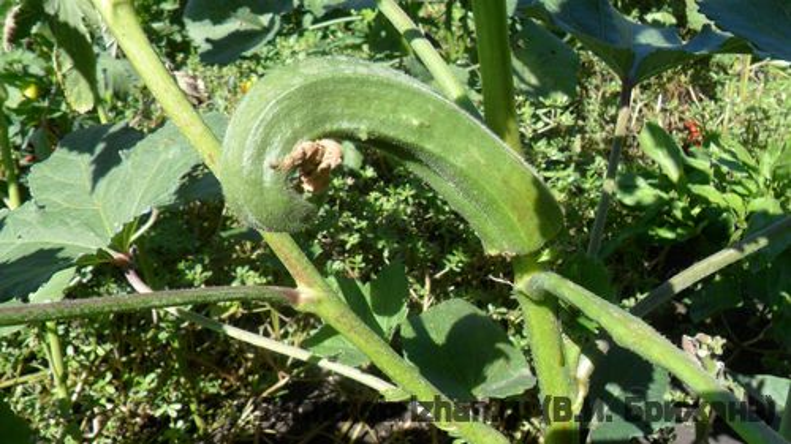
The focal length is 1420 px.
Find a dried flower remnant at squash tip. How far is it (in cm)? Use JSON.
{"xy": [312, 163], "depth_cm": 54.5}
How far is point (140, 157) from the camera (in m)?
0.794
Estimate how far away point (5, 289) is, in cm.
68.9
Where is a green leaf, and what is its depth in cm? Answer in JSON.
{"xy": [465, 353], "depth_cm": 76.1}
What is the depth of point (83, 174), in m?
0.827
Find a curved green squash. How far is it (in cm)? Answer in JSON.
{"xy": [383, 128], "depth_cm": 57.3}
